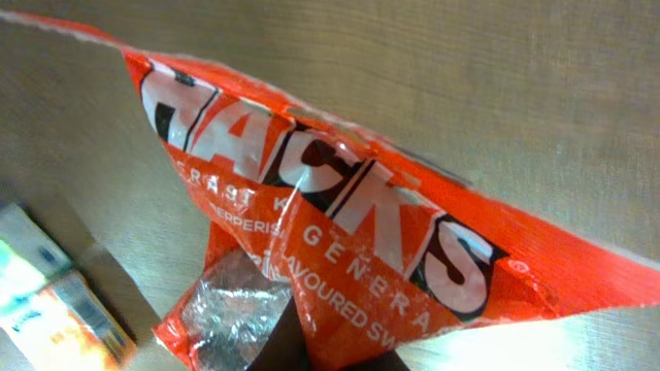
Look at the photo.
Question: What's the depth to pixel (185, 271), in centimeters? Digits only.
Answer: 23.2

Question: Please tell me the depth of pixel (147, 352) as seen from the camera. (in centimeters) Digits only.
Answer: 24.9

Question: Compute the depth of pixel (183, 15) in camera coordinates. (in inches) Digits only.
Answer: 7.8

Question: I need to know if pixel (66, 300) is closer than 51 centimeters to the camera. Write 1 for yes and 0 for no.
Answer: 1

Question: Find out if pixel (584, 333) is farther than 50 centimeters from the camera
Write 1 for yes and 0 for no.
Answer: 0

